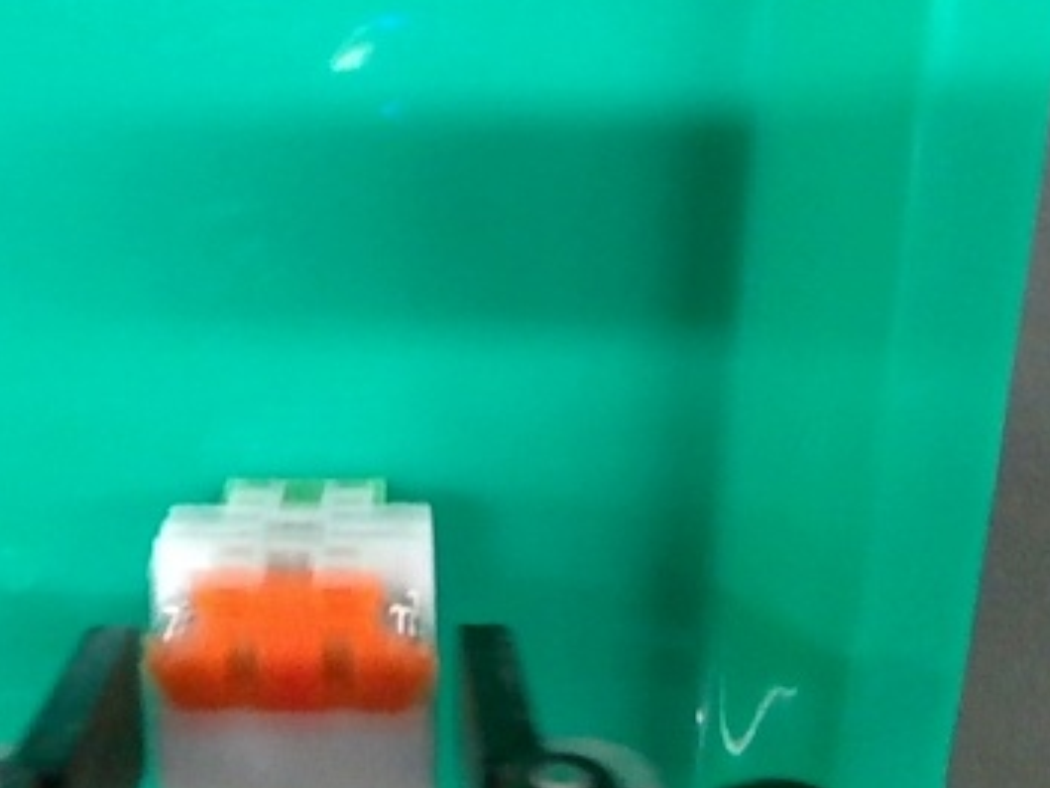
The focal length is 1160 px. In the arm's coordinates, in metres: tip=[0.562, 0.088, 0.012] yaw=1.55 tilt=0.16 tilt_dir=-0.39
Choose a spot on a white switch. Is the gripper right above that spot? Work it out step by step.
White switch: pixel (295, 667)
Where the gripper would land: (299, 739)
Gap right in the picture ≈ 0.003 m
Gap up in the picture ≈ 0.020 m
Picture right, in the arm's axes = (cos(yaw), sin(yaw)) = (cos(1.55), sin(1.55)) = (0.021, 1.000)
Picture up, in the arm's axes = (-sin(yaw), cos(yaw)) = (-1.000, 0.021)
Move = gap right × picture right + gap up × picture up = 0.003 × (0.021, 1.000) + 0.020 × (-1.000, 0.021) = (-0.020, 0.003) m
New position = tip + move = (0.562, 0.088) + (-0.020, 0.003) = (0.542, 0.091) m
Length of the move = √((-0.020)² + 0.003²) = 0.02022 m
Lined up (within 0.02 m)? 0.02022 ≥ 0.02, so no
